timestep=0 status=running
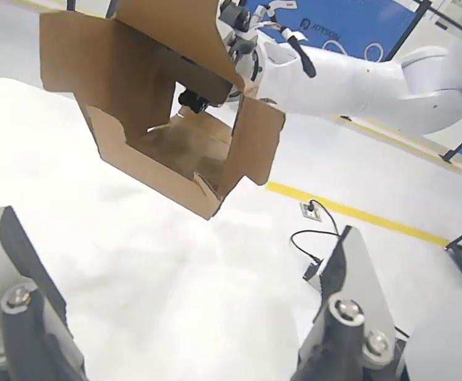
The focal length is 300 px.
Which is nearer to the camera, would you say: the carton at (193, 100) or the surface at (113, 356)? The carton at (193, 100)
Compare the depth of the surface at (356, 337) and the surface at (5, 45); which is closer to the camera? The surface at (356, 337)
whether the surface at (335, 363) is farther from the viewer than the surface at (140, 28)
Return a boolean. False
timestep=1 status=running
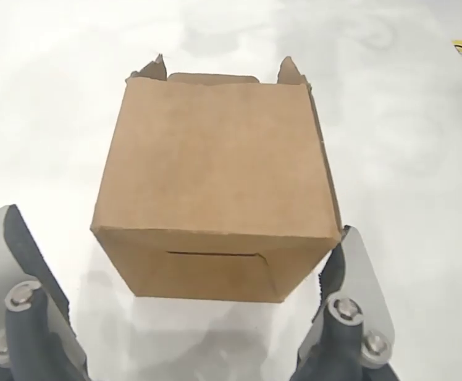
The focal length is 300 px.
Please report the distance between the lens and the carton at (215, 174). 11.3 cm
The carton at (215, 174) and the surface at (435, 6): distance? 215.9 cm
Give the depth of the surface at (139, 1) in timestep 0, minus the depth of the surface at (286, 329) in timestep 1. -2.8 cm
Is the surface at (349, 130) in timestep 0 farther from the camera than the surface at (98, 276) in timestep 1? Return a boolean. True
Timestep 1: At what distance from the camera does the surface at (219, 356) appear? 14.3 cm
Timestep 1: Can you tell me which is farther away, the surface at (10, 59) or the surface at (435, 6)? The surface at (435, 6)
